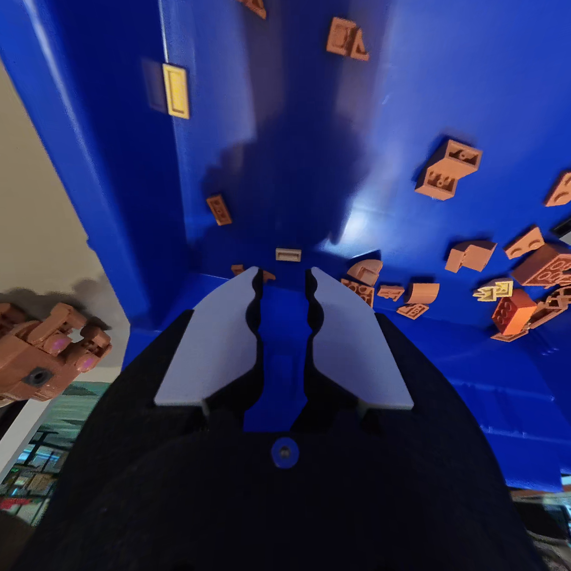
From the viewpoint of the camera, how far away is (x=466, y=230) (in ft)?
0.435

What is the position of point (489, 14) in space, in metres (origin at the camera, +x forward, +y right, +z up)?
(0.077, 0.065, 0.087)

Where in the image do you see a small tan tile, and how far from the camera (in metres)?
[288,255], 0.152 metres

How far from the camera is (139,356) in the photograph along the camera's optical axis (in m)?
0.075

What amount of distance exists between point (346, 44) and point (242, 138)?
50mm

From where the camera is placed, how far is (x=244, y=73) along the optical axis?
92 mm

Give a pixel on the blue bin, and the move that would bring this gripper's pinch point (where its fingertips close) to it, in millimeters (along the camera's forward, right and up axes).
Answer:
(278, 123), offset (-42, -3, 61)

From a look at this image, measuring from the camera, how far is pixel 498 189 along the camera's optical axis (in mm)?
116

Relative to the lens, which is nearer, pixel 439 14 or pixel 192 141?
pixel 439 14

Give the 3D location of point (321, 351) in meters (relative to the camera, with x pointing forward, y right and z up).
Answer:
(0.078, 0.012, -0.022)

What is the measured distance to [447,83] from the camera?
8.9cm

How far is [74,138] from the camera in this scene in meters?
0.067

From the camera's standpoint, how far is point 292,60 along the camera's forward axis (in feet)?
0.289

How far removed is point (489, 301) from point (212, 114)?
0.198 metres

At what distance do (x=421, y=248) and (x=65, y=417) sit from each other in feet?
17.629

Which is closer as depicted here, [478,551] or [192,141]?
[478,551]

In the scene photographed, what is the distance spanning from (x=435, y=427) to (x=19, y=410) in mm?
934

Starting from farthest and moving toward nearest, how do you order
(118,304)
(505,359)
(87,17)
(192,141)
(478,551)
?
(118,304) → (505,359) → (192,141) → (87,17) → (478,551)

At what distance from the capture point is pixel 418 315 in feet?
0.590
